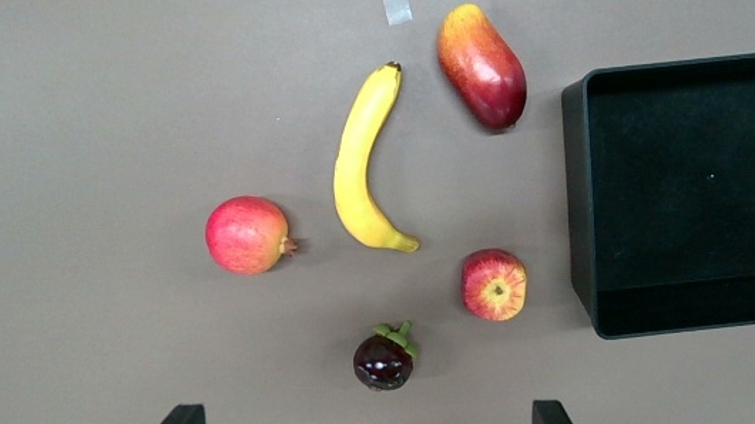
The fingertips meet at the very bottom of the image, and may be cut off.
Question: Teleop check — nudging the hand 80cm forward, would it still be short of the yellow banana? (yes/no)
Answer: No.

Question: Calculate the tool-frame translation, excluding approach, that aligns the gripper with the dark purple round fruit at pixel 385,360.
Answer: Left 1.3cm, down 12.5cm.

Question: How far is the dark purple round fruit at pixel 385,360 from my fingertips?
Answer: About 39.8cm.

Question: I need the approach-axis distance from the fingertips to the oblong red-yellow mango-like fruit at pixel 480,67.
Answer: About 34.9cm.

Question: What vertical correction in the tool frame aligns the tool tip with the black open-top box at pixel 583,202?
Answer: Up 3.7cm.

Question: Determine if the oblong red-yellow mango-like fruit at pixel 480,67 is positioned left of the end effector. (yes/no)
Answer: No.

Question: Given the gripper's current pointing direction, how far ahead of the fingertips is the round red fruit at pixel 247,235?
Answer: About 34.8cm.

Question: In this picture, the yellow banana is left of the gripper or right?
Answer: Left.

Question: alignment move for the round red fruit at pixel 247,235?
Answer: Left 13.9cm, up 0.5cm.

